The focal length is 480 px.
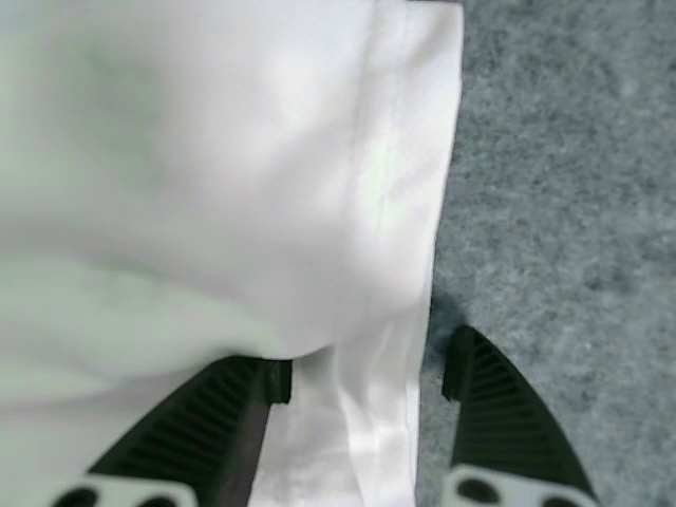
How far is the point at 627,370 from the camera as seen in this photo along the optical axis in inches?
4.71

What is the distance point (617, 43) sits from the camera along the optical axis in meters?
0.11

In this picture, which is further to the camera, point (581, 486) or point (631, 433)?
point (631, 433)

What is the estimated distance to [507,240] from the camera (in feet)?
0.39

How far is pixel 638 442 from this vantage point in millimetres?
121

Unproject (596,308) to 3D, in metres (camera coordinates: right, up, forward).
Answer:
(0.065, -0.015, 0.119)

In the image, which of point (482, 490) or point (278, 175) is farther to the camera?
point (278, 175)

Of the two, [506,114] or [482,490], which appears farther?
[506,114]

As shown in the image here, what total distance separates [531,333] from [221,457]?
3.10 inches

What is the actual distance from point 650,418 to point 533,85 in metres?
0.09

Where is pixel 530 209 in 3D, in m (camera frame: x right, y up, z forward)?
(0.048, 0.010, 0.118)

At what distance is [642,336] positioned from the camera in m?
0.12

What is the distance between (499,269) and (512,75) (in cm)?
4.7

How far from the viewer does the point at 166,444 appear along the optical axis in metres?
0.09

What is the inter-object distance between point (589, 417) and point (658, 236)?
0.05 metres

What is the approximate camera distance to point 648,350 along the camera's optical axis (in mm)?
119

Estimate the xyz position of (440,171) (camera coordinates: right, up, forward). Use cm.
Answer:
(2.6, 1.9, 11.7)

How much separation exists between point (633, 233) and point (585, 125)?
29 mm

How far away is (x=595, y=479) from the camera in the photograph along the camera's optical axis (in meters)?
0.12

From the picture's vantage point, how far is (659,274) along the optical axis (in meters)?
0.12

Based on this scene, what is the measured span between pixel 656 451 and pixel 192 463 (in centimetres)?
11.3
